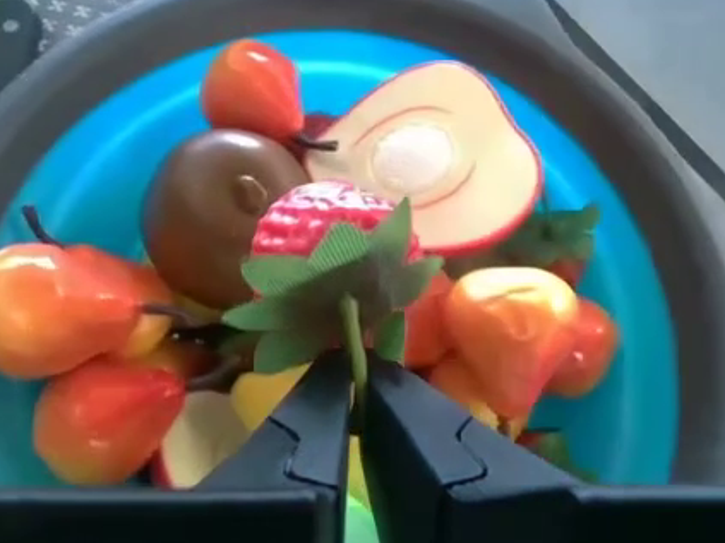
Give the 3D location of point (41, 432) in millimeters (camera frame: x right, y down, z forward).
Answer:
(-75, 38, 121)

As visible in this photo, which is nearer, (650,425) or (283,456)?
(283,456)

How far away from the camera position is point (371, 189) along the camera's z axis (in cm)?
14.0

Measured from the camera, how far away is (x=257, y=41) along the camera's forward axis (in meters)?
0.161

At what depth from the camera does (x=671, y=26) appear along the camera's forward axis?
1.699 meters

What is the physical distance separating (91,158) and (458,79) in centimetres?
10.4

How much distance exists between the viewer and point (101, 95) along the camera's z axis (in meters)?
0.146

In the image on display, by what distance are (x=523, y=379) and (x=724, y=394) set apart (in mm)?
48

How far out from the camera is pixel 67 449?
0.396 ft

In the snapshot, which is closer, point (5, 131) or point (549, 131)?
point (5, 131)

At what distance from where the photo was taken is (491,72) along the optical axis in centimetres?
17.1

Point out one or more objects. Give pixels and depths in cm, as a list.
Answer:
- red strawberry [321,221]: 10.7 cm
- leafy cap [336,281]: 10.0 cm

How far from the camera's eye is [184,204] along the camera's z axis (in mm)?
136

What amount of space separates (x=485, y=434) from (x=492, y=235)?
0.236 feet

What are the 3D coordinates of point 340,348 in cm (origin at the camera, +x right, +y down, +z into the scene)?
(-0.4, 1.5, 10.5)

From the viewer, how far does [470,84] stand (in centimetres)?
15.0

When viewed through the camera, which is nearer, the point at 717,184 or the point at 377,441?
the point at 377,441

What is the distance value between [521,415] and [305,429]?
8.2 centimetres
